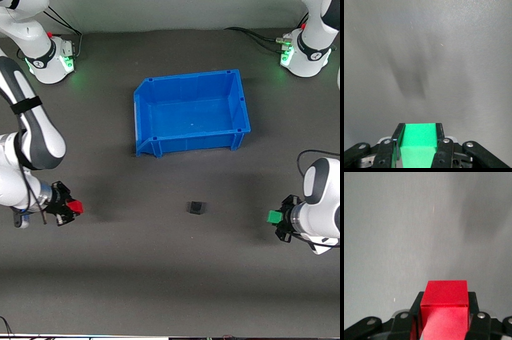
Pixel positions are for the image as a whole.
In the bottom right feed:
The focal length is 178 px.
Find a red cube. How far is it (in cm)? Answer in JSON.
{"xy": [444, 308], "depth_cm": 12.9}
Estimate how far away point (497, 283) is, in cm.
25.1
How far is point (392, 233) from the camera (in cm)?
22.8
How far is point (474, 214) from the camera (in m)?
0.219
